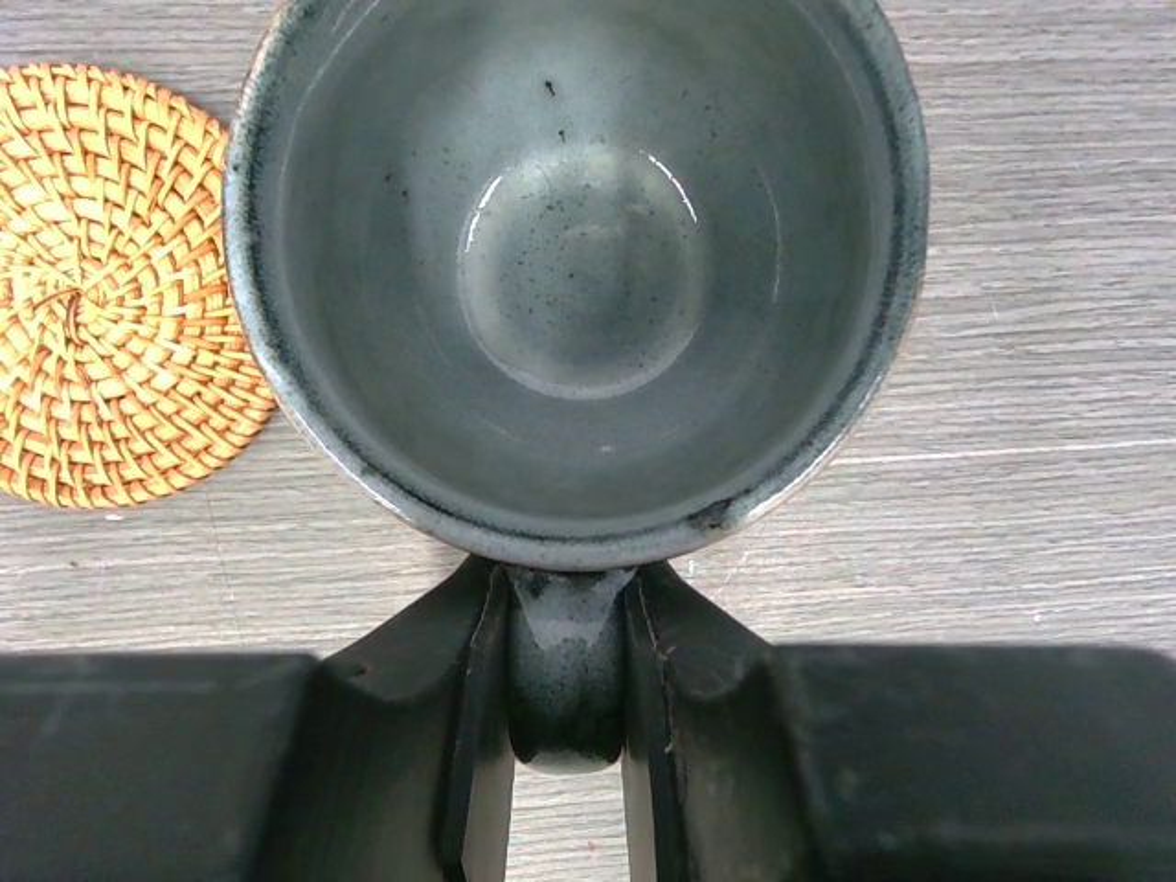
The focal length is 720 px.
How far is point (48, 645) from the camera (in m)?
0.18
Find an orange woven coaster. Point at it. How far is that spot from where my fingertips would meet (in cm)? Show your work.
Where the fingertips would meet: at (567, 535), depth ≈ 14.9 cm
Orange woven coaster: at (133, 386), depth ≈ 16.6 cm
Forward = object depth - fingertip depth = 16.6 - 14.9 = 1.7 cm
Right of the fingertips ≈ -10.1 cm
Down from the fingertips ≈ -3.2 cm
Distance = √(forward² + right² + down²) = √(1.7² + (-10.1)² + (-3.2)²) = 10.7 cm
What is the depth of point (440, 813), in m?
0.06
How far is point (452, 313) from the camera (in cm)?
11.7
